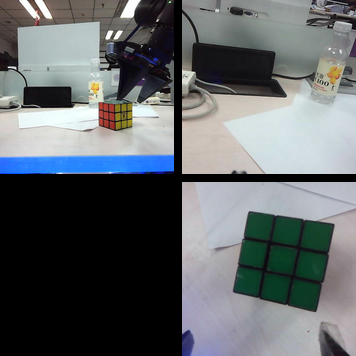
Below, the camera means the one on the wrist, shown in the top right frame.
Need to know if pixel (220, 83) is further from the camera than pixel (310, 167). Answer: Yes
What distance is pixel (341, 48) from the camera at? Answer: ~53.9 cm
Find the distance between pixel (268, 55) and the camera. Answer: ~62.9 cm
